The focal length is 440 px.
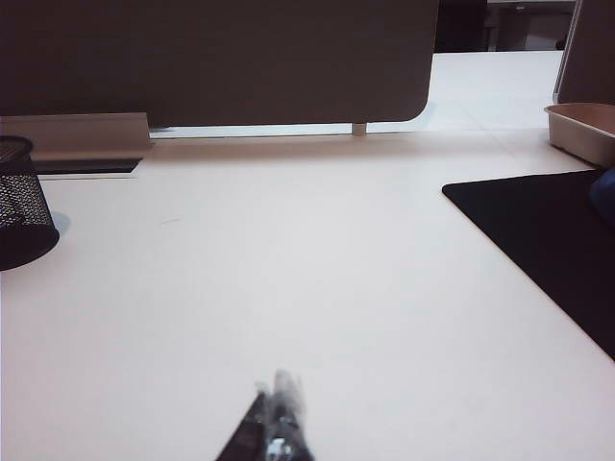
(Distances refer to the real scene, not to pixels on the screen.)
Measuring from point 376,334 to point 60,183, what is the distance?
463 mm

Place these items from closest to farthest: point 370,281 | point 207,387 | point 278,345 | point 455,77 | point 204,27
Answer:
point 207,387 → point 278,345 → point 370,281 → point 204,27 → point 455,77

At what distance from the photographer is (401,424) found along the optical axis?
0.255m

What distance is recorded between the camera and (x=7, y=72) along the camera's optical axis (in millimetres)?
635

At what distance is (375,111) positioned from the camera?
0.677 meters

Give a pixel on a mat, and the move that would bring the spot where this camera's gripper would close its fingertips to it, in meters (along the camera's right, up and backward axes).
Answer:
[549,240], offset (0.234, 0.026, -0.324)

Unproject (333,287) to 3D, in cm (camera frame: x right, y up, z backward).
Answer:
(1.8, -4.9, -36.7)

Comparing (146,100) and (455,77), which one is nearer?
(146,100)

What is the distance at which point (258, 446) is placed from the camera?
0.078 m

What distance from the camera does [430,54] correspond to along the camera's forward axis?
0.631 m

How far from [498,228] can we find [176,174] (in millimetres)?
401

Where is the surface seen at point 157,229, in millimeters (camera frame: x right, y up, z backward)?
(-163, 0, -458)

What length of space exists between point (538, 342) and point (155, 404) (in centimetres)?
26.0

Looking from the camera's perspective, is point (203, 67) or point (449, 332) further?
point (203, 67)

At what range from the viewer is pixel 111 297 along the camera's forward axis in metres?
0.361

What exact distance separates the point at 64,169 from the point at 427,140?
1.724 ft

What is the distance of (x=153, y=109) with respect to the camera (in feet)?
2.197

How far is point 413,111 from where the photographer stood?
0.679m
